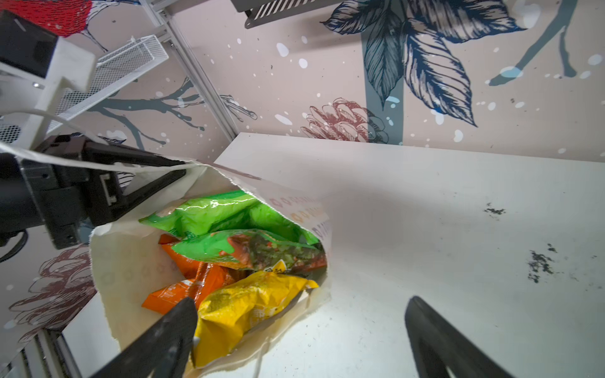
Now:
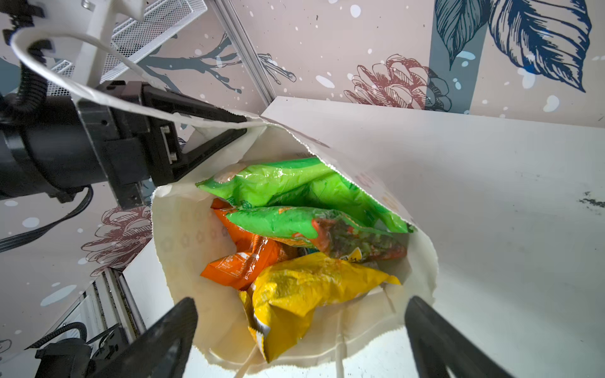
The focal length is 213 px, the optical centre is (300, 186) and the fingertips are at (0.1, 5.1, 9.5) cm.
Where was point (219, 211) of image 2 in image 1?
[167, 246]
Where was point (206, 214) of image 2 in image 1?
[153, 250]
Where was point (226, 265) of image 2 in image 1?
[169, 293]
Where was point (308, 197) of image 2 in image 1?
[250, 223]
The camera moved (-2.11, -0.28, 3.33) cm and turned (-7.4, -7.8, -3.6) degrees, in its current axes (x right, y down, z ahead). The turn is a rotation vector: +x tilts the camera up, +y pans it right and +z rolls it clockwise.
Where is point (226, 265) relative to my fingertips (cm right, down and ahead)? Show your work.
Match in image 1: (169, 293)
Lens distortion: small, but non-square pixels can throw off triangulation
Estimated depth: about 21.1 cm
Right of the camera: about -7.4 cm
Down from the camera: about 7.3 cm
From the fingertips = (right, down, depth) - fingertips = (-7.4, 7.3, 21.1) - (0.1, 5.1, 9.5) = (-7.5, 2.2, 11.6) cm
Between the fingers? no
